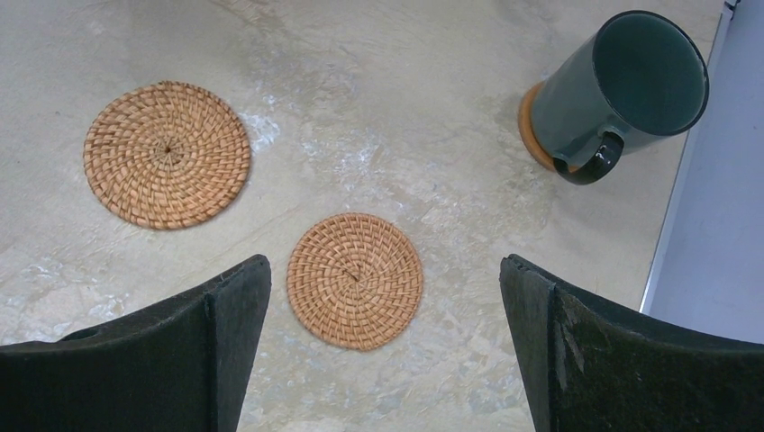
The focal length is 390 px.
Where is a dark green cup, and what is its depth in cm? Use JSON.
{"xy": [622, 98], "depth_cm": 32.5}
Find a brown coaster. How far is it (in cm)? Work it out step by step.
Location: (166, 141)
Endpoints: (147, 86), (186, 225)
Size in pixels = √((186 − 147)² + (225 − 86)²) = 144 px
Real size ≈ 10.5 cm
Distance from the camera = focal length × real size / size in pixels = 390 × 10.5 / 144 = 28.4 cm
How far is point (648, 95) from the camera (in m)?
0.304
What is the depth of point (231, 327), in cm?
11.3
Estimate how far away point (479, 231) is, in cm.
31.5
